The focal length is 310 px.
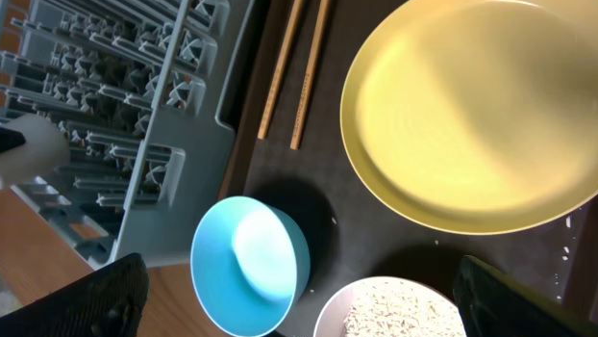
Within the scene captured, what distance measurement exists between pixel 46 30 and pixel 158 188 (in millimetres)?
470

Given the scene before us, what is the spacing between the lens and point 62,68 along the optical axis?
1.747ft

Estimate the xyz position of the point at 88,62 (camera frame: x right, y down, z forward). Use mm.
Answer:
(-337, -170, 493)

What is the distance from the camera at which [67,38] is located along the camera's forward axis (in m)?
0.536

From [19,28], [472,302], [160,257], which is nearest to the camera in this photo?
[472,302]

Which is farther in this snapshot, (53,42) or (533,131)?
(53,42)

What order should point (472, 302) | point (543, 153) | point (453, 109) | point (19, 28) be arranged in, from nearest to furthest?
1. point (472, 302)
2. point (543, 153)
3. point (453, 109)
4. point (19, 28)

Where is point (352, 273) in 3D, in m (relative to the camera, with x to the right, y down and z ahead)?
(0.046, 0.090, 0.266)

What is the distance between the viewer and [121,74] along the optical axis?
45.8 cm

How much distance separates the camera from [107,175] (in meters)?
0.426

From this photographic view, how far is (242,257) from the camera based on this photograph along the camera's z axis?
32.3cm

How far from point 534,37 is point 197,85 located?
0.894 feet

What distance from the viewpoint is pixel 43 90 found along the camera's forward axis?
563 mm

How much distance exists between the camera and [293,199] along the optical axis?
0.989 feet

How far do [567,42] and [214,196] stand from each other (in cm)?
32.6

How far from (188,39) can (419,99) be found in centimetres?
21.0

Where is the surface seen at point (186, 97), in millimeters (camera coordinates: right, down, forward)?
(-109, -68, 300)

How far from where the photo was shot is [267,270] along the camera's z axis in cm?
30.7

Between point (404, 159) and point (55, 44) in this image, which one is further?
point (55, 44)

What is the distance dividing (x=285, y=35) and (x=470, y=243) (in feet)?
0.817

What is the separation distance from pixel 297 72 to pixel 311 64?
0.020 metres

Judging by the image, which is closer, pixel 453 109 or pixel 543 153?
pixel 543 153

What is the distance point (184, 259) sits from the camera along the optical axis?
345 mm
